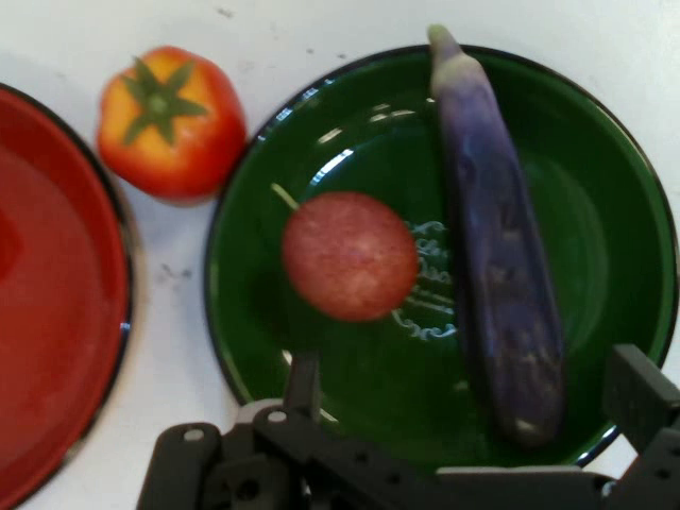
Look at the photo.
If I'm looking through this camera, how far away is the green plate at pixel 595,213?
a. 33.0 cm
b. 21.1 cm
a
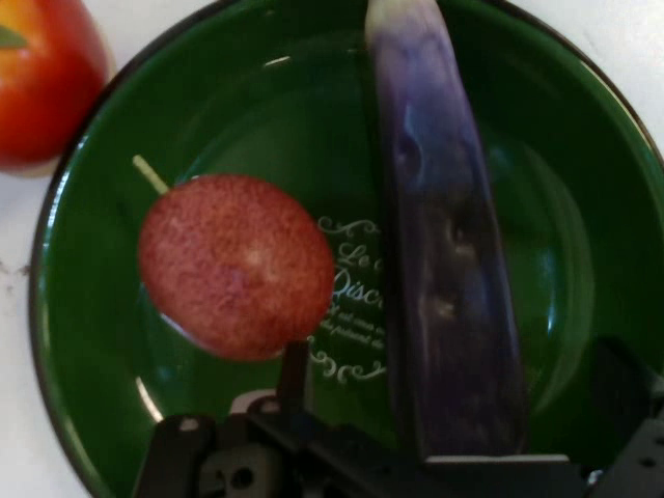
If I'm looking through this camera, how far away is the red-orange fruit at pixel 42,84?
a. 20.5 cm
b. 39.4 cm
a
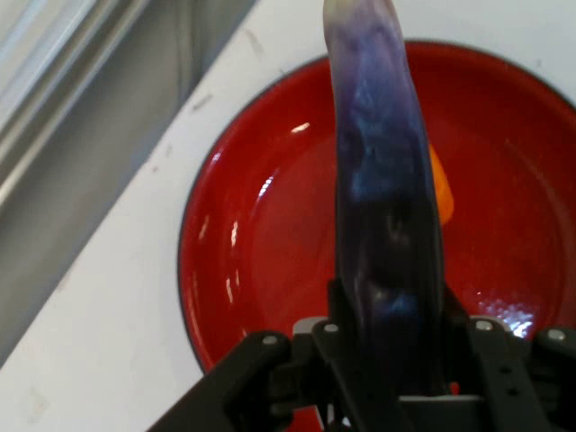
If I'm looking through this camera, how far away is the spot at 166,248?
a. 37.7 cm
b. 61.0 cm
a
